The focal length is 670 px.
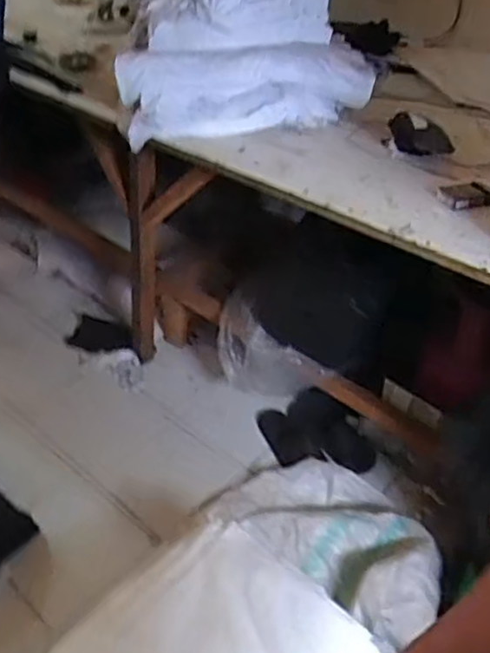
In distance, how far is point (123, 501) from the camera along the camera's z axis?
1713 mm

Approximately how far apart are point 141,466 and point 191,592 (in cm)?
64.7

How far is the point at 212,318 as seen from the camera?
207.7cm

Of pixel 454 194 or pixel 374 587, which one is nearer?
pixel 454 194

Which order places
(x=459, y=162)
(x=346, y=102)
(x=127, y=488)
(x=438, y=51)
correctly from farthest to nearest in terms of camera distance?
(x=438, y=51)
(x=127, y=488)
(x=346, y=102)
(x=459, y=162)

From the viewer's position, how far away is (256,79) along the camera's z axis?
152.8cm

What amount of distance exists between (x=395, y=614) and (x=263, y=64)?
3.974ft

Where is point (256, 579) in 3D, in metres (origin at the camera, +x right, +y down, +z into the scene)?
(0.019, 0.453, 1.262)

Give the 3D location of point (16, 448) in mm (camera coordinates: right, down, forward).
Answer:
(-606, 322, 1803)

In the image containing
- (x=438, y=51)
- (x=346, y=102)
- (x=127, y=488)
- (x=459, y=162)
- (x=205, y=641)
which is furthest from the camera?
(x=438, y=51)

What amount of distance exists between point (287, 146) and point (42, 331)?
3.769ft

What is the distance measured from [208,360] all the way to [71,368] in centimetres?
42.5

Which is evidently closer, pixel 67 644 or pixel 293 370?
pixel 67 644

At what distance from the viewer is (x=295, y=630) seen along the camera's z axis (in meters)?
1.246

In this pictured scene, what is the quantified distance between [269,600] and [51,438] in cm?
85.7

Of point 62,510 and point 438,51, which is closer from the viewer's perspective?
point 62,510

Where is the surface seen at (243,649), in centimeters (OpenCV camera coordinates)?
(-0.4, 55.4, 122.0)

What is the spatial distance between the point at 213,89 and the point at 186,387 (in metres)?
0.909

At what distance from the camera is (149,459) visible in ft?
6.210

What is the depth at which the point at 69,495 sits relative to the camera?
5.695 ft

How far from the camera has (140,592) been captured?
1244 mm

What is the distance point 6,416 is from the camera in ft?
6.235

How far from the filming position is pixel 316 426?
1.928 meters
